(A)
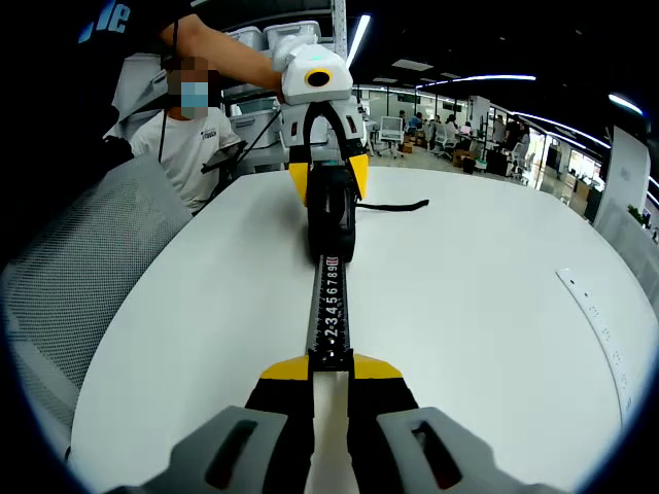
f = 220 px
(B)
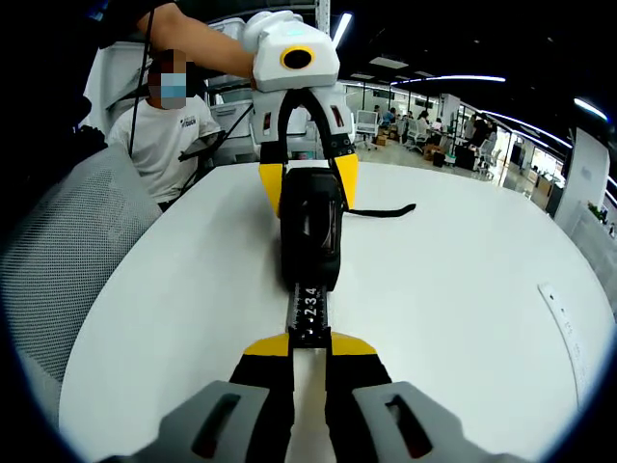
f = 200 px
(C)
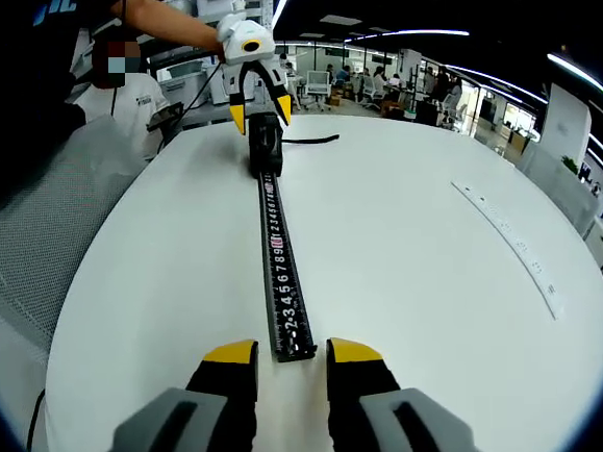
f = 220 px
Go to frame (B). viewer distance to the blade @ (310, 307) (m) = 0.140
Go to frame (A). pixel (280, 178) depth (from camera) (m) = 0.483
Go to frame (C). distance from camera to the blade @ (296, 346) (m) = 0.120
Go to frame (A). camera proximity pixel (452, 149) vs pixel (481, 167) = pixel (481, 167)
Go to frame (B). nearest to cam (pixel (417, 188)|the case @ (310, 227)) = case @ (310, 227)
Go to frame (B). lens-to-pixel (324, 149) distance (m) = 0.170
